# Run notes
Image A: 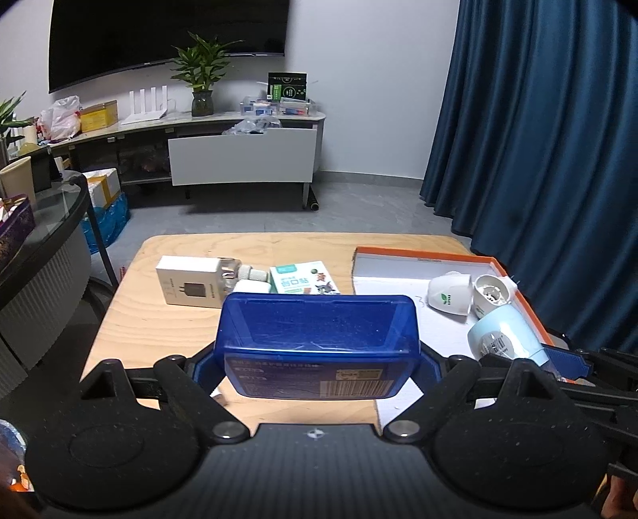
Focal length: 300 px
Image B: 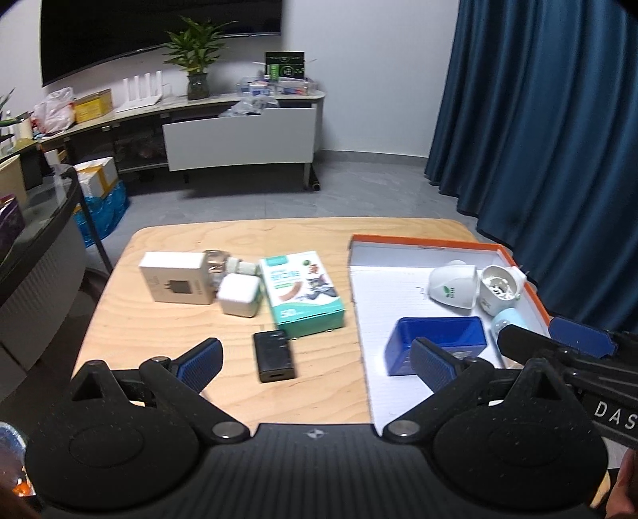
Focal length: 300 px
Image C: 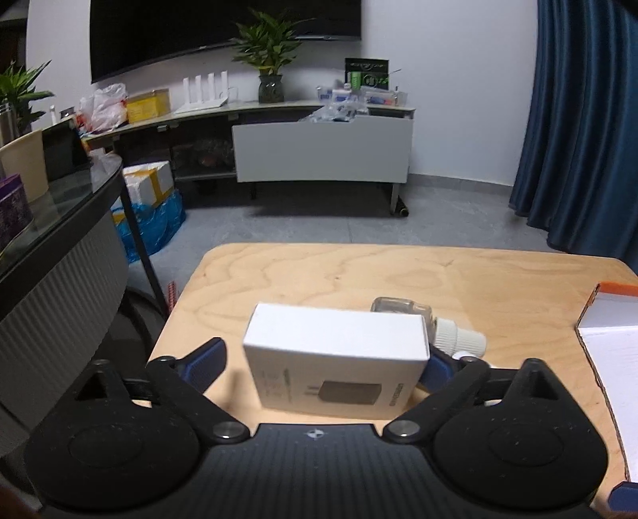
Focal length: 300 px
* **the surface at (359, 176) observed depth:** 37.9 in
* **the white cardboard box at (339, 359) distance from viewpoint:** 4.3 in
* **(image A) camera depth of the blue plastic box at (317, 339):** 4.4 in
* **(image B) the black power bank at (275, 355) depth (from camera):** 10.1 in
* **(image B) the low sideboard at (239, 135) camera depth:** 39.7 in
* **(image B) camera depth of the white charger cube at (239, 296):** 11.7 in
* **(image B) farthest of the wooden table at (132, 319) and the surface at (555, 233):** The surface at (555, 233)
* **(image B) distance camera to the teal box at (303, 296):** 11.7 in
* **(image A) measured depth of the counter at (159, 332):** 11.9 in
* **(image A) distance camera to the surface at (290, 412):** 9.7 in
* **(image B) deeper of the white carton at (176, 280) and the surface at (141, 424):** The white carton at (176, 280)
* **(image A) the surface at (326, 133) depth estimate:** 59.4 in
